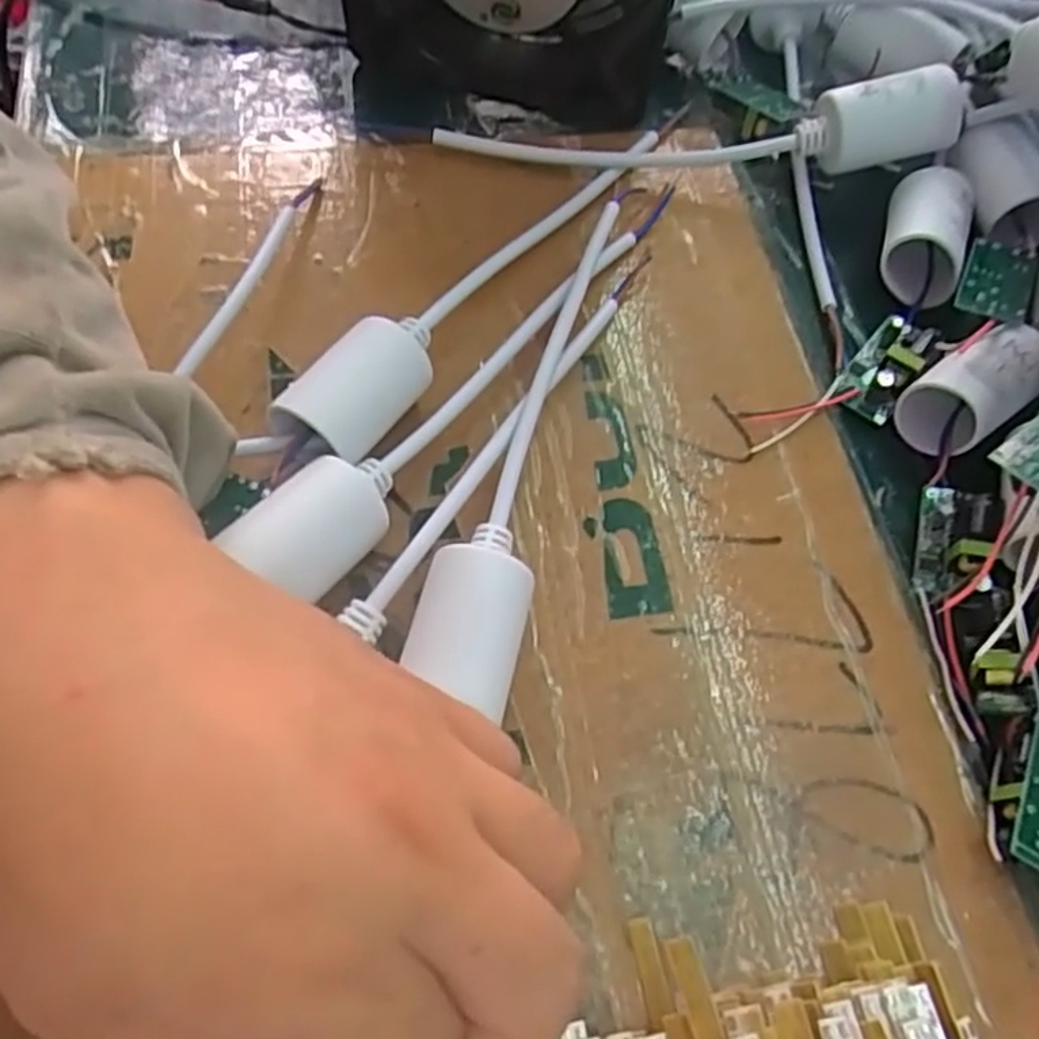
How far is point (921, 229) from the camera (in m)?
0.280
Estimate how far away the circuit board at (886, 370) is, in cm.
27.4
